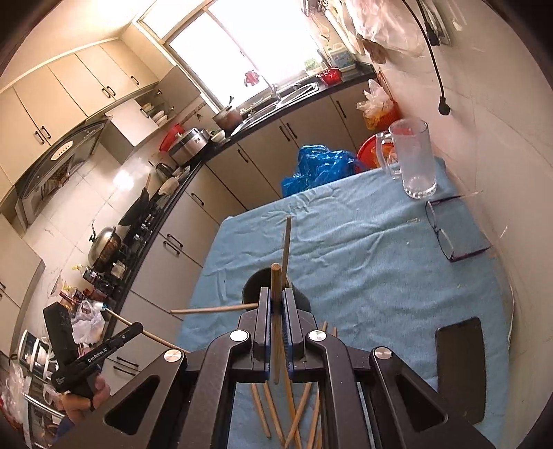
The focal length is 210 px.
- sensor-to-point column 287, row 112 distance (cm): 119.0
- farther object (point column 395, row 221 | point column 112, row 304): point column 112, row 304
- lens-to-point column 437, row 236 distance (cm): 29.2
